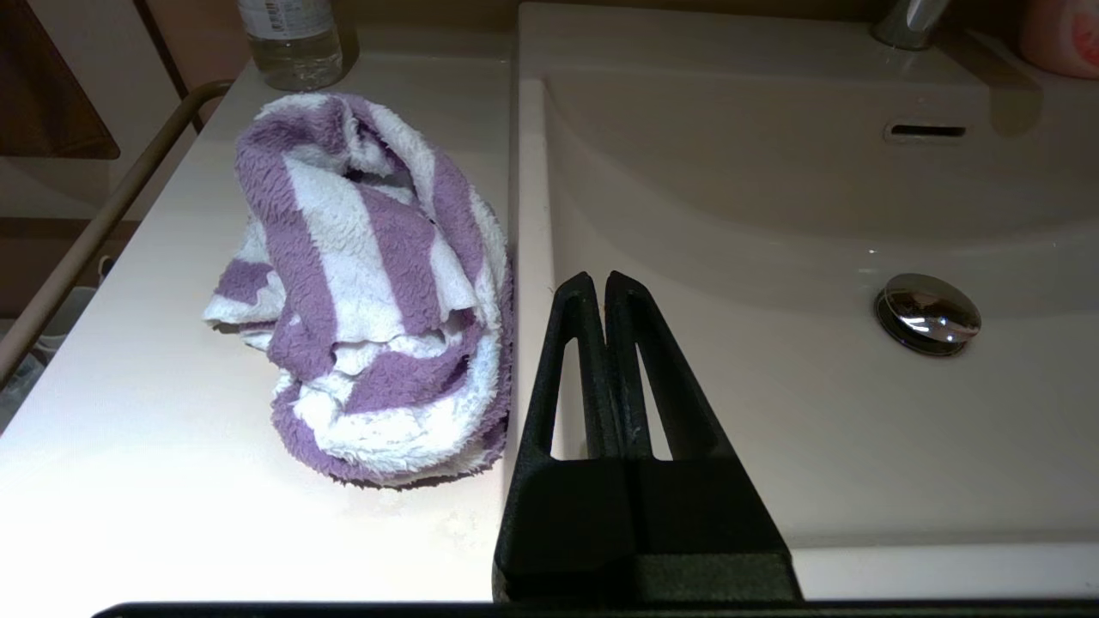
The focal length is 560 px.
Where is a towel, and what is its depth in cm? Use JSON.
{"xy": [364, 290], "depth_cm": 22.5}
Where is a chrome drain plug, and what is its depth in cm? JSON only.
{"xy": [929, 316], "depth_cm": 35.1}
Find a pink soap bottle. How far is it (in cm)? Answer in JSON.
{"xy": [1059, 44], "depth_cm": 39.4}
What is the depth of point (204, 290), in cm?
29.3
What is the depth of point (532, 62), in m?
0.343
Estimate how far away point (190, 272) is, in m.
0.300
